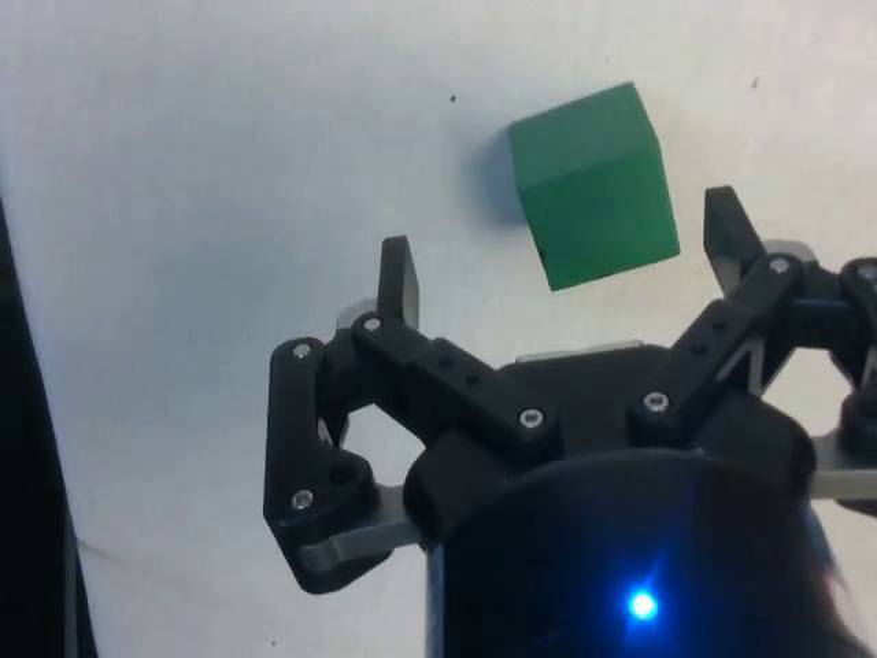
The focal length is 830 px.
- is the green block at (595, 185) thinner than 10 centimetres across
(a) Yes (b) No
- (a) Yes
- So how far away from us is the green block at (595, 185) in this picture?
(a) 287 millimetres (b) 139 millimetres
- (a) 287 millimetres
